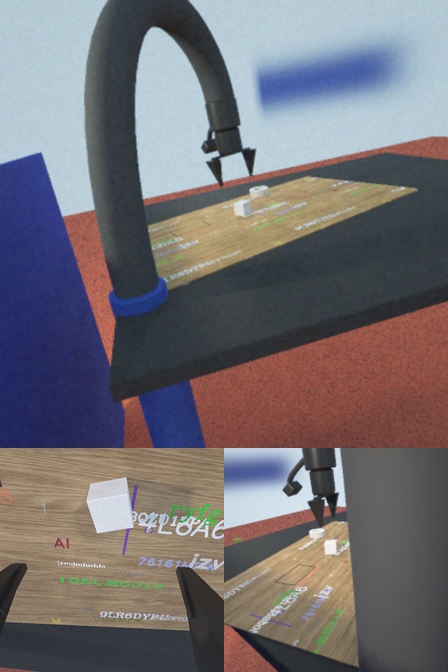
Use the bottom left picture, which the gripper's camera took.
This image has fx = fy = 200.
gripper advance to level with the cube ... 5.5 centimeters
lateral gap from the jaws to the cube ... 0.2 centimeters to the right
